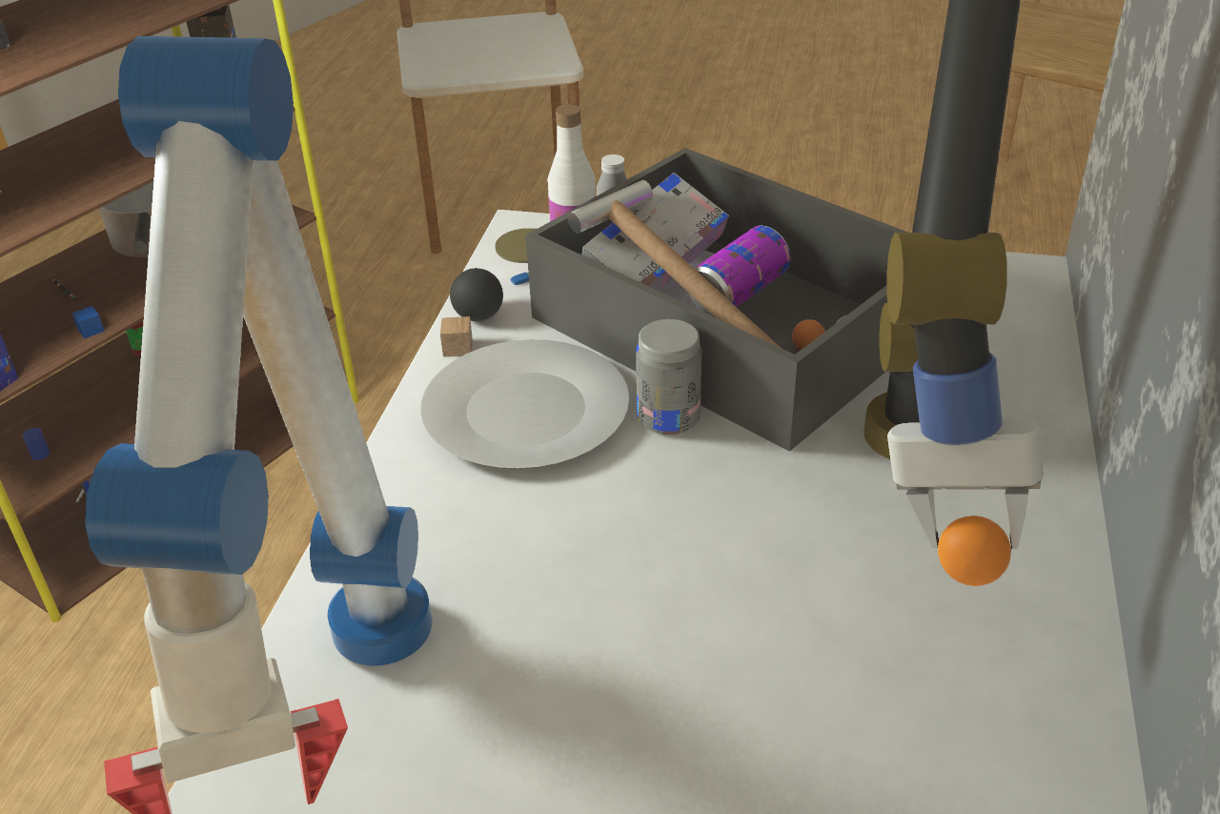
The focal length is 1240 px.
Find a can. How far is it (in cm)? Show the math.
Pixel: (745, 265)
Endpoints: (731, 243), (763, 287)
Size in pixels = √((763 − 731)² + (287 − 243)²) = 54 px
True size ≈ 6.4 cm
Distance = focal length × true size ÷ size in pixels = 1240 × 6.4 ÷ 54 = 147.0 cm
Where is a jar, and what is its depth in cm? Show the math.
Pixel: (668, 376)
Endpoints: (669, 319), (669, 434)
Size in pixels = 434 − 319 = 115 px
True size ≈ 12.6 cm
Distance = focal length × true size ÷ size in pixels = 1240 × 12.6 ÷ 115 = 135.9 cm
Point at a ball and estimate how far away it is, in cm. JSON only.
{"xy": [806, 333], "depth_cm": 145.9}
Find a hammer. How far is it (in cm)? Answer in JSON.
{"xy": [660, 251], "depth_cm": 143.2}
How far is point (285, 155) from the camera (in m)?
3.684
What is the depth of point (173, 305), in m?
0.695
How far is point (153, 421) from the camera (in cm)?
69.0
